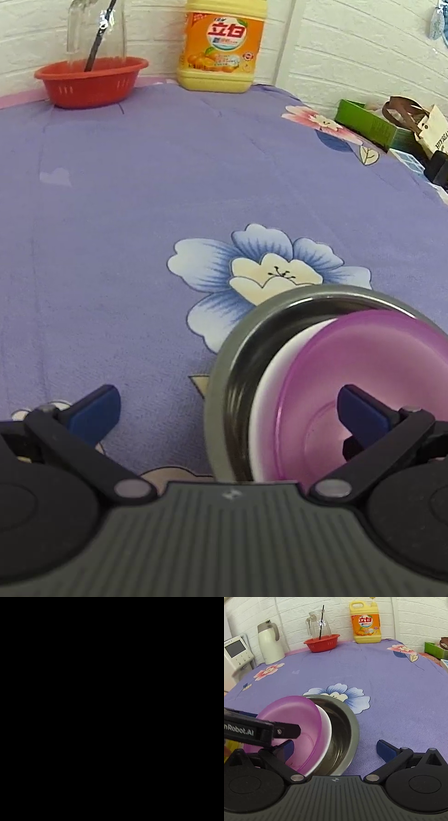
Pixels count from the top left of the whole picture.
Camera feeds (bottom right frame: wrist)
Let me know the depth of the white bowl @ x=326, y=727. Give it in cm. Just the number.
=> 10.6
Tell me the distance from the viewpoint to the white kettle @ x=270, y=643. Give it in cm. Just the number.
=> 57.0
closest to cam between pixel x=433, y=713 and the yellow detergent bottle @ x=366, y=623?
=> pixel x=433, y=713
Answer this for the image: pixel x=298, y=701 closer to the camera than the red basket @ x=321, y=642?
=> Yes
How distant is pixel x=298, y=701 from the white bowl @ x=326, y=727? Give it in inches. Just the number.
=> 2.2
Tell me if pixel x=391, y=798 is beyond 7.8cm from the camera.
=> No
